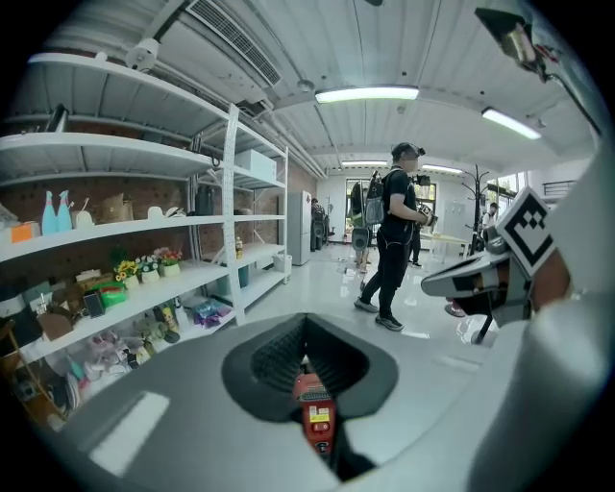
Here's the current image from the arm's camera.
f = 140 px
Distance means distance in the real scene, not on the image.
what is distance between point (353,129) and point (359,254)
Roughly is fine. Reply in plain English.

That's roughly 2.6 meters.

what is distance between point (238,143) and point (338,282)
Roughly is fine. Reply in plain English.

That's roughly 2.3 meters.

what is distance between point (280,304) and point (352,300)
Roughly is fine. Reply in plain English.

That's roughly 0.9 meters.

Is the distance from the camera to point (238,143) smaller than the distance from the camera to point (338,282)? True or false?

True

Does point (352,300) lie beyond 0.8 meters of the camera? True or false?

True

